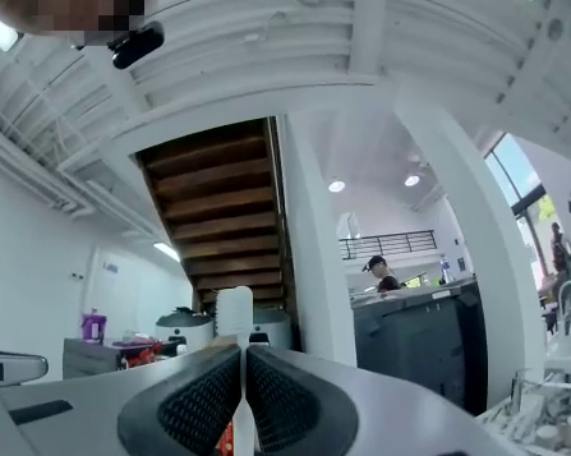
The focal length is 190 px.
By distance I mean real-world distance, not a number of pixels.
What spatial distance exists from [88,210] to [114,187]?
43.0cm

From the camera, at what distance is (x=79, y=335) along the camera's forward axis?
131.1 cm

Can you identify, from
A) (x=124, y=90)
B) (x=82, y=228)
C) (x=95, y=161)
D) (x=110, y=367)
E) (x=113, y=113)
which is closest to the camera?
(x=110, y=367)

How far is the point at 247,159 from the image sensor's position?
173.7 centimetres

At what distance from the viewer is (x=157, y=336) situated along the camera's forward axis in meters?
1.233

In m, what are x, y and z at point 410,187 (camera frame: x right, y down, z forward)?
(3.708, -1.231, 5.417)

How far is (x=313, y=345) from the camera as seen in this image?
46.09 inches

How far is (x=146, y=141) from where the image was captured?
4.097ft

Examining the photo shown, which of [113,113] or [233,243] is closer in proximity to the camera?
[113,113]

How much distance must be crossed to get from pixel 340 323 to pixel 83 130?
2.476 metres

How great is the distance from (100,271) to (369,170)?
572.5cm

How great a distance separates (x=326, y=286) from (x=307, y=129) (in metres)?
1.058

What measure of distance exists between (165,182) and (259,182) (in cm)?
95.5

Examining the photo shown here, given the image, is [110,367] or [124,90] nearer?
[110,367]

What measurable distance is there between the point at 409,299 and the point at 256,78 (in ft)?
5.620

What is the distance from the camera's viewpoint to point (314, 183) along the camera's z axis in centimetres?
105.2

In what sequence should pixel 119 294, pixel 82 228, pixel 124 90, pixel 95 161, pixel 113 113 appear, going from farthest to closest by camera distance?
pixel 119 294, pixel 82 228, pixel 95 161, pixel 113 113, pixel 124 90

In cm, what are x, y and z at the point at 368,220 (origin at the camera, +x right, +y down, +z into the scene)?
(280.7, -28.1, 650.8)

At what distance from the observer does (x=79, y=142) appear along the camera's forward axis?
115.7 cm

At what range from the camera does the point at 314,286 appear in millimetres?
1053

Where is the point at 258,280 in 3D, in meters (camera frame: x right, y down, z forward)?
(-0.330, 0.666, 2.373)

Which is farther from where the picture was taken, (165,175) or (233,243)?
(233,243)

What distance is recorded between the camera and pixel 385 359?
72.5 cm
